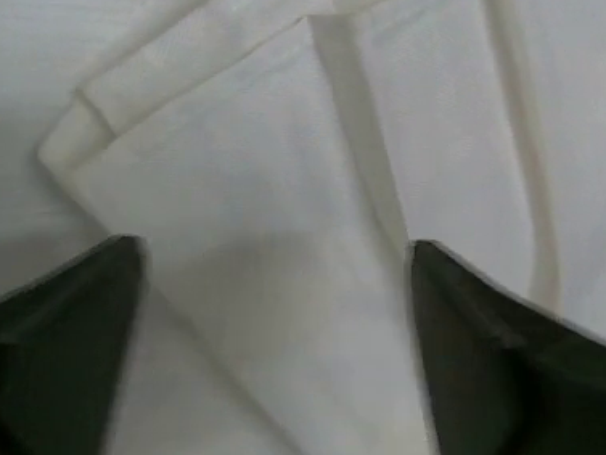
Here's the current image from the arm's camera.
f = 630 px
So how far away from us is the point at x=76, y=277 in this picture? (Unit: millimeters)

About 115 mm.

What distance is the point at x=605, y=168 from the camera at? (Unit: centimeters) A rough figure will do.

About 30 cm from the camera.

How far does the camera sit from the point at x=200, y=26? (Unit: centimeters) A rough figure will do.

The camera is 19 cm from the point at x=200, y=26.

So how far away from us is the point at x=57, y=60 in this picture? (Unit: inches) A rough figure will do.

That's 7 in.

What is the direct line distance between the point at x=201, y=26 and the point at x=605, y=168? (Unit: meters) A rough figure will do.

Roughly 0.21 m in a straight line.

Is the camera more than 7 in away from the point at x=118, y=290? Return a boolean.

false

